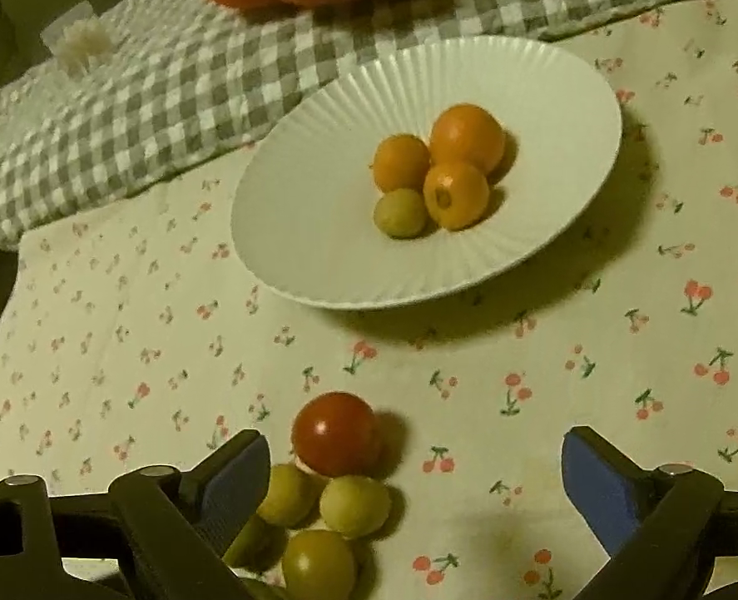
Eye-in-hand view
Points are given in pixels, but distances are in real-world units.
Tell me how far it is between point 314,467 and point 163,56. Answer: Roughly 436 mm
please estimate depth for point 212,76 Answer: Roughly 478 mm
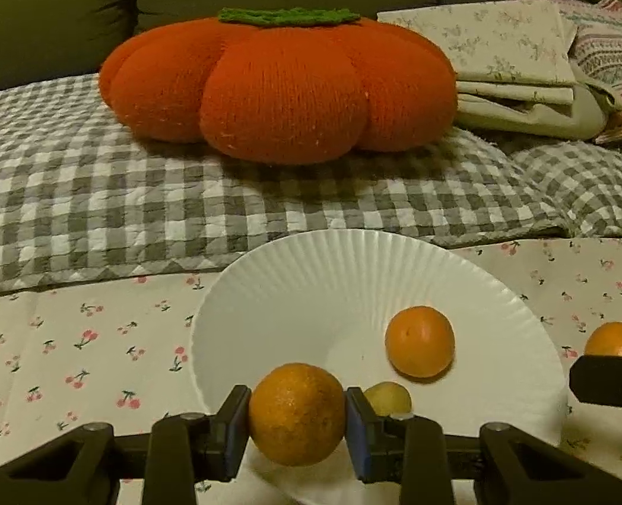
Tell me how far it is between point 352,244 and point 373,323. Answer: Roughly 59 mm
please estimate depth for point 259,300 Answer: Roughly 266 mm
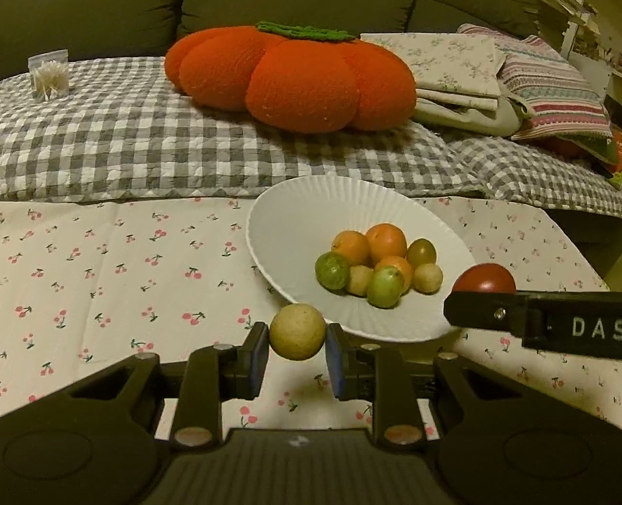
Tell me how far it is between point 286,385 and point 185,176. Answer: Roughly 250 mm
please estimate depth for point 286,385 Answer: Roughly 234 mm
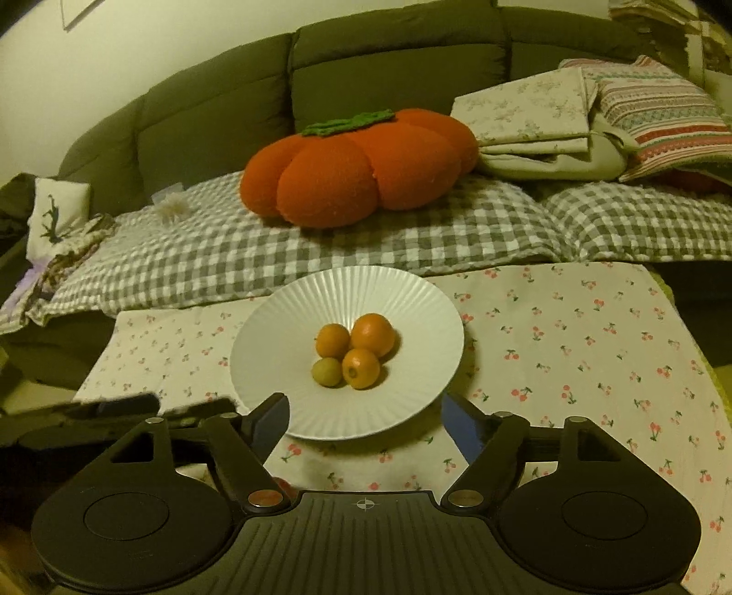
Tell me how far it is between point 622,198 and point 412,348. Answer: Roughly 410 mm
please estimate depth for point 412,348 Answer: Roughly 314 mm
